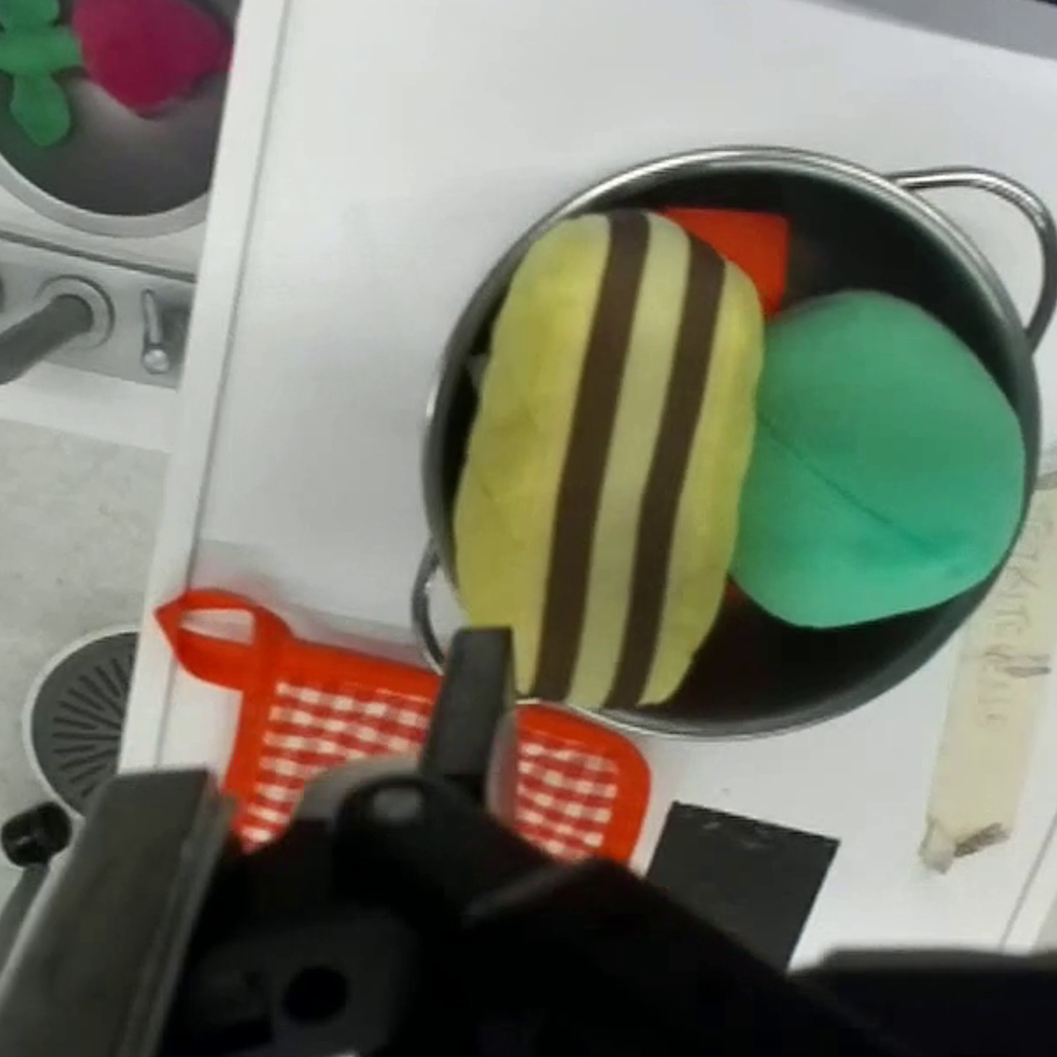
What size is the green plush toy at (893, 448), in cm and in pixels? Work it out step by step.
True size ≈ 6.2 cm
Opposite edges: (866, 624), (916, 307)
Size in pixels = √((916 - 866)² + (624 - 307)²) = 321 px
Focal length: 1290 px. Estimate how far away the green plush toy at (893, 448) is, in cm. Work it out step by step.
Depth = focal length · true size / size in pixels = 1290 · 6.2 / 321 = 24.9 cm
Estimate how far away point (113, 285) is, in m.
0.643
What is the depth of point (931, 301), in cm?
25.3
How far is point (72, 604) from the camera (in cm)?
119.7
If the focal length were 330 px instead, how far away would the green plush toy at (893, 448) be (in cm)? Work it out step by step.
Depth = focal length · true size / size in pixels = 330 · 6.2 / 321 = 6.4 cm
